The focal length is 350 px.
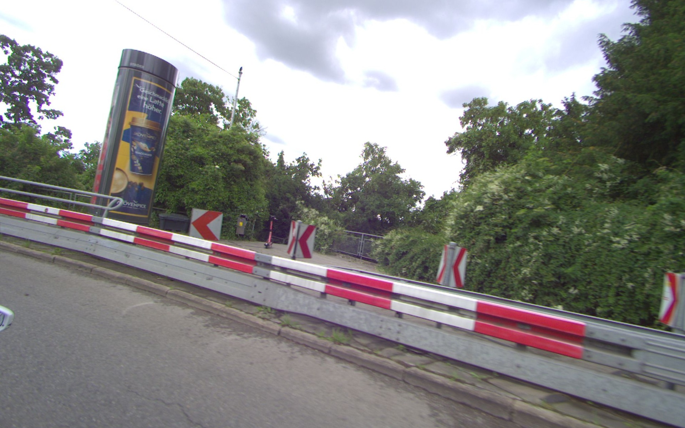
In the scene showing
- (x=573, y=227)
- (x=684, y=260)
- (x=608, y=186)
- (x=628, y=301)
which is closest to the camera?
(x=684, y=260)

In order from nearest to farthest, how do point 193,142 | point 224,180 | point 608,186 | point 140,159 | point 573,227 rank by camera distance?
point 573,227 → point 608,186 → point 140,159 → point 193,142 → point 224,180

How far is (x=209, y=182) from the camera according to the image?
567 inches

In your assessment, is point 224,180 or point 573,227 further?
point 224,180

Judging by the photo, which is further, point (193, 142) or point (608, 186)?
point (193, 142)

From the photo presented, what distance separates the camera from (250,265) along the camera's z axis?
5.09 meters

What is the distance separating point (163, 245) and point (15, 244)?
3390mm

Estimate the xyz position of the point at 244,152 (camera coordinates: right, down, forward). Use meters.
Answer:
(-4.57, -3.18, 16.24)

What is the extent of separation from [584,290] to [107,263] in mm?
9267

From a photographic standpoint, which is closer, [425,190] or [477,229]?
[477,229]

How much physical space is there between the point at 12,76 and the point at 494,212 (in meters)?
24.8

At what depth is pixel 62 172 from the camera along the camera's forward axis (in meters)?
14.4

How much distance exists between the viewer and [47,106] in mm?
20549

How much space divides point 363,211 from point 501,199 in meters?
16.2

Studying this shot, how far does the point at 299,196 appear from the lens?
67.9 feet

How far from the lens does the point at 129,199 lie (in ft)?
30.1

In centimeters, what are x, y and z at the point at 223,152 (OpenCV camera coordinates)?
(-535, -302, 1558)

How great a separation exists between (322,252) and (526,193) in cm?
892

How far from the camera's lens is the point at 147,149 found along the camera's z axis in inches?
369

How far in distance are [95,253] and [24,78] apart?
63.3 ft

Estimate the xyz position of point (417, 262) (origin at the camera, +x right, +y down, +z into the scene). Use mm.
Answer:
(2274, 1153, 10920)

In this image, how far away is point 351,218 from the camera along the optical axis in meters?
24.3

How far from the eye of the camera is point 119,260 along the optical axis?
6291 millimetres
